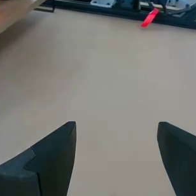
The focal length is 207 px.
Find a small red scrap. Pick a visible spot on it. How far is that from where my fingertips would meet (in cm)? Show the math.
Where the fingertips would meet: at (118, 130), depth ≈ 11.0 cm
Small red scrap: at (148, 18), depth ≈ 48.6 cm
Forward = object depth − fingertip depth = 48.6 − 11.0 = 37.6 cm
Right of the fingertips ≈ 10.7 cm
Down from the fingertips ≈ -20.0 cm
Distance = √(forward² + right² + down²) = √(37.6² + 10.7² + (-20.0)²) = 43.9 cm
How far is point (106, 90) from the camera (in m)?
0.297
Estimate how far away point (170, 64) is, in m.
0.375
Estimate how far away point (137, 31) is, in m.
0.471
